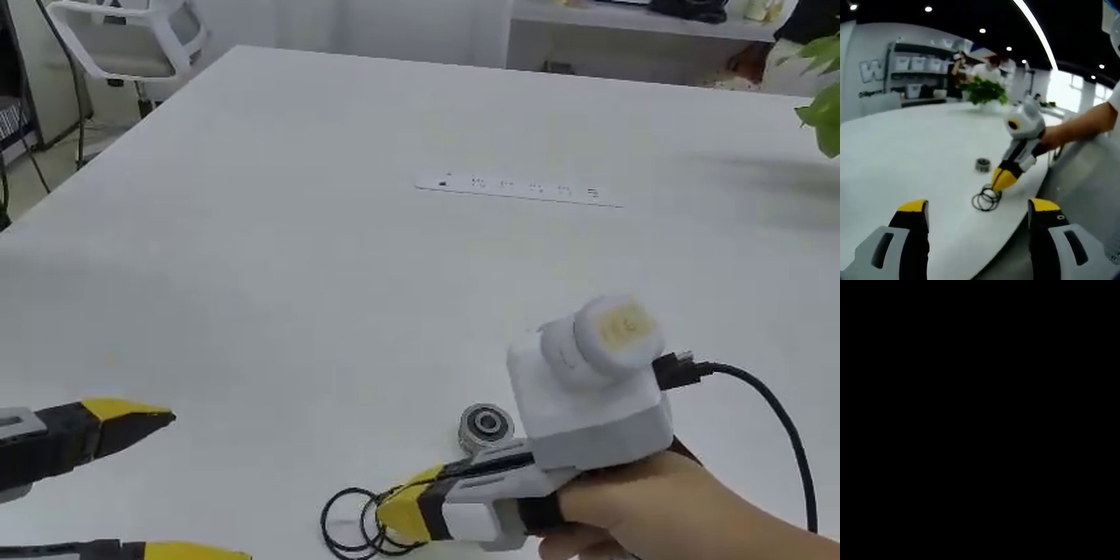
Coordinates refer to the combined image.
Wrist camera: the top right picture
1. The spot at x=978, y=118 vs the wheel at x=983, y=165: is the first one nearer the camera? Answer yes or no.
No
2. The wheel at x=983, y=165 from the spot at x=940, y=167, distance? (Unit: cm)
11.3
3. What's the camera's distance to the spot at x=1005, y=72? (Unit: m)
4.056
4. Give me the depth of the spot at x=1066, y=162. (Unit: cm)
31.8
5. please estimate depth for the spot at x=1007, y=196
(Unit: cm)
24.9
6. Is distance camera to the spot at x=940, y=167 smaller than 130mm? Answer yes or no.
No
